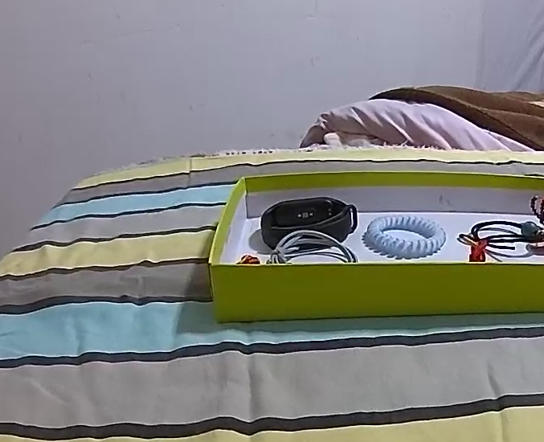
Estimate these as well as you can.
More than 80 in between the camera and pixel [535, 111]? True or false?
false
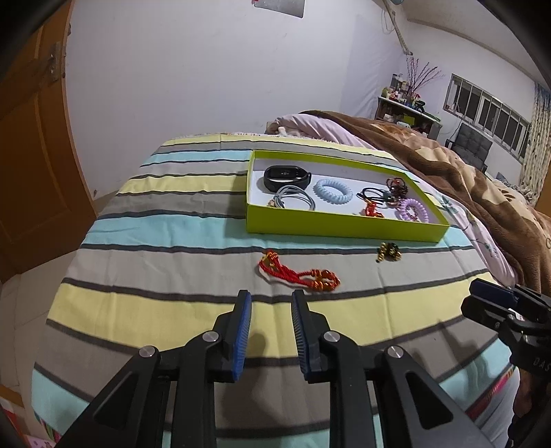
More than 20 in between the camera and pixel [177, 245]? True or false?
false
